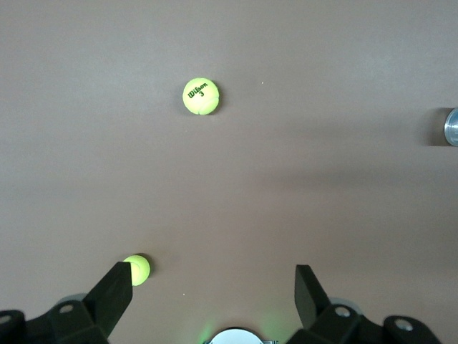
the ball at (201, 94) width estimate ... 7cm.
